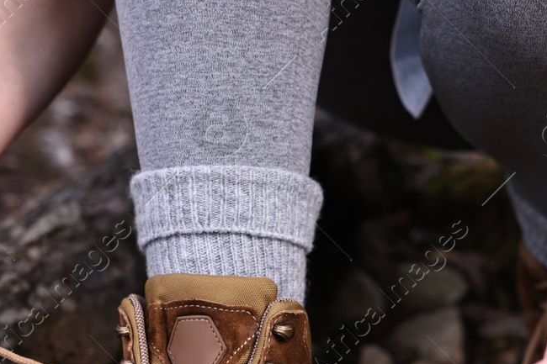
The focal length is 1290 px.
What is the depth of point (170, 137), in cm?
75.0
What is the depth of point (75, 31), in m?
0.917
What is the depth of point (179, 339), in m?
0.748
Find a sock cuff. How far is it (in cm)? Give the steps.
Position in the image: (226, 203)
Opposite edges: (132, 199), (321, 206)
Size in the image = √((321 − 132)² + (206 − 199)²) = 189 px
Physical size ≈ 11.0 cm
Distance from the camera = focal length × physical size ÷ size in the image = 1290 × 11.0 ÷ 189 = 75.1 cm
